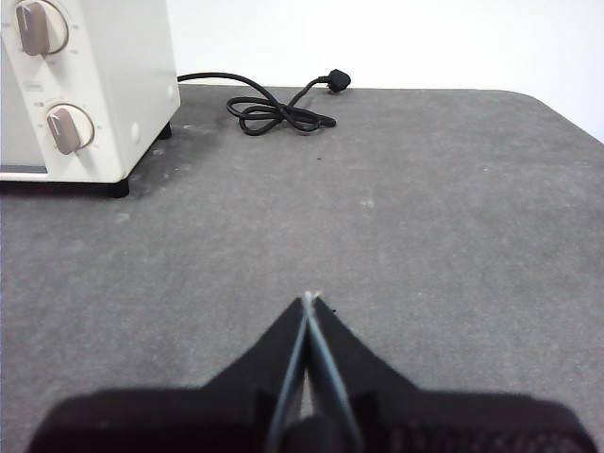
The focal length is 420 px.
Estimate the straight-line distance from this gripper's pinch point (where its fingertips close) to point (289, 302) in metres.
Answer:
0.167

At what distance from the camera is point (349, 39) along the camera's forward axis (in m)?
0.691

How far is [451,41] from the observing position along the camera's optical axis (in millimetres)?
696

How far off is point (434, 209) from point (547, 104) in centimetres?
50.8

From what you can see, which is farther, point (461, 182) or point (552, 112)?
point (552, 112)

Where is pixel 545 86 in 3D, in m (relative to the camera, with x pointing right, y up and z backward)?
(0.406, 0.239, -0.735)

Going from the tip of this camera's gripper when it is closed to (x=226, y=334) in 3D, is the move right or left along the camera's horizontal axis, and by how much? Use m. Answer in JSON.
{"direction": "left", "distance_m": 0.053}

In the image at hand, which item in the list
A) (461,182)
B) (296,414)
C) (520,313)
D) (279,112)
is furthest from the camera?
(279,112)

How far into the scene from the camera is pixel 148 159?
0.474m

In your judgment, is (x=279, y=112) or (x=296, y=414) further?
(x=279, y=112)

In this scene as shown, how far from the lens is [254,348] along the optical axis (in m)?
0.094

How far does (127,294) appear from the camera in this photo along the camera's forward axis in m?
0.298

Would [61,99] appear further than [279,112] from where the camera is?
No

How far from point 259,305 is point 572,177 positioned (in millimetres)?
385

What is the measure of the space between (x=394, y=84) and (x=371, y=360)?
28.09 inches

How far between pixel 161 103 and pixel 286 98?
0.254m

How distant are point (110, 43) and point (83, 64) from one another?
39 mm

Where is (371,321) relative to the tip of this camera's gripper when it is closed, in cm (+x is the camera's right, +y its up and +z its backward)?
(4.2, -3.9, -15.3)

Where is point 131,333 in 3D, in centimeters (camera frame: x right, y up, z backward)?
(-11.2, -6.9, -27.0)

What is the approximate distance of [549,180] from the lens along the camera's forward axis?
46.5 cm

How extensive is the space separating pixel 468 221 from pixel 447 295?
11.0cm

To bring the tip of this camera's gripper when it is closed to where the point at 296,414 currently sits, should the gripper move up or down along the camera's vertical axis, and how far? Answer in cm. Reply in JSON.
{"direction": "down", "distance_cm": 2.3}

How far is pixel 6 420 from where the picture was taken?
21.8 cm

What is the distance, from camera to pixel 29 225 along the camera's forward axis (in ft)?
1.188

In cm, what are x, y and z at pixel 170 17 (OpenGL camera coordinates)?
(-21.5, 32.2, -66.2)

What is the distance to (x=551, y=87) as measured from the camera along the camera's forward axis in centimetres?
73.6

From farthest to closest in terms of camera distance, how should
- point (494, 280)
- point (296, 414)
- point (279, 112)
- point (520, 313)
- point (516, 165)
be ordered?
point (279, 112) → point (516, 165) → point (494, 280) → point (520, 313) → point (296, 414)
